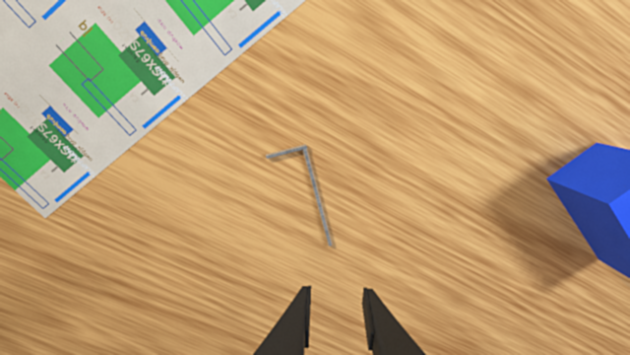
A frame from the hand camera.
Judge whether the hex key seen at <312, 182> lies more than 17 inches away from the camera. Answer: No
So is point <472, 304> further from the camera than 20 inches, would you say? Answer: No
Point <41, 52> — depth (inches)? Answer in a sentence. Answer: The range from the camera to point <41, 52> is 9.1 inches.
